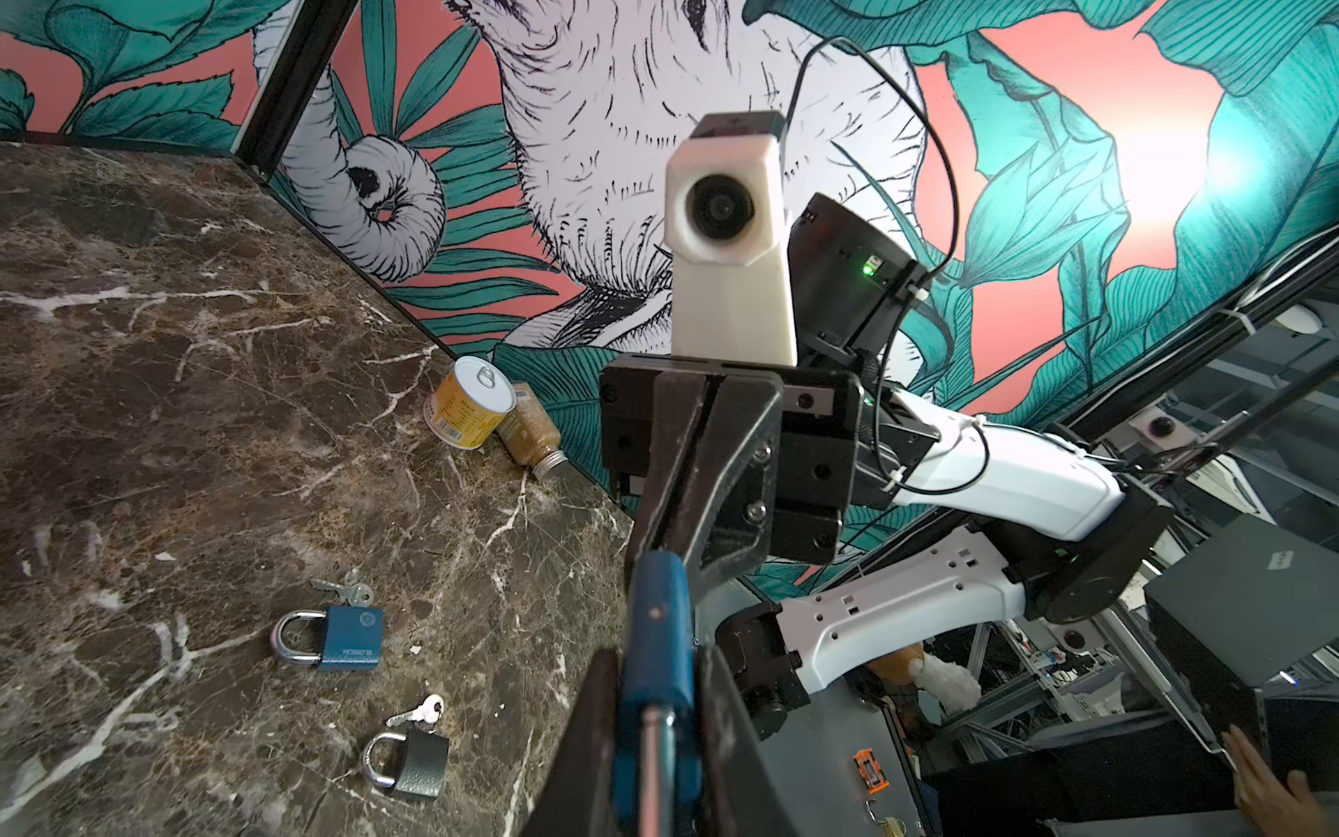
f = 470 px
The can at 468,402 — how wide is it in reality? Answer in m. Tell me briefly.
About 0.070 m, judging by the image.

Need the closer of the dark grey padlock at 409,757 and the jar at 531,431 to the camera. Tell me briefly.
The dark grey padlock, I think.

Checking: how far is the can at 468,402 from my camera right now? Answer in m. Tell me briefly.
Roughly 0.482 m.

